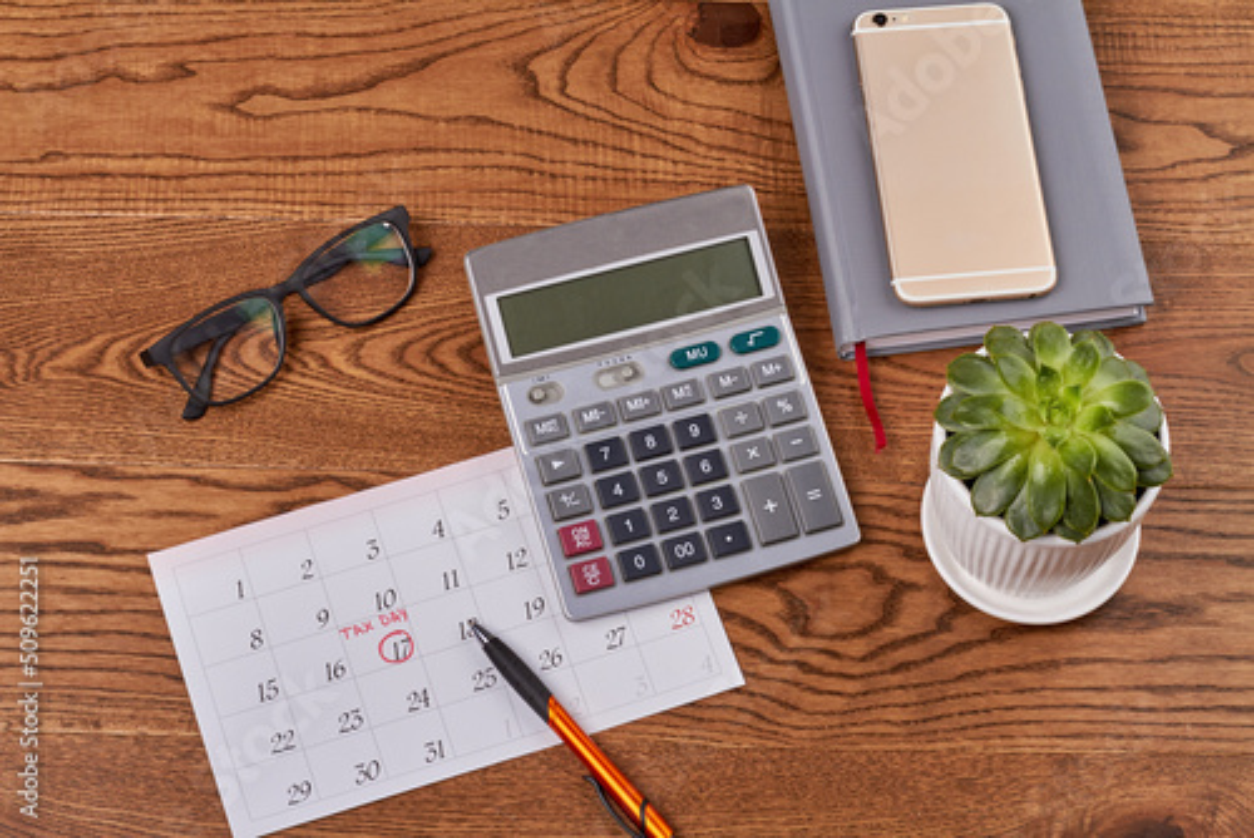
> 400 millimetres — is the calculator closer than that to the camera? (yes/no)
no
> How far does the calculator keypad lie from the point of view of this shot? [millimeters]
about 879 millimetres
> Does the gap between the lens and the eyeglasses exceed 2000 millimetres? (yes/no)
no
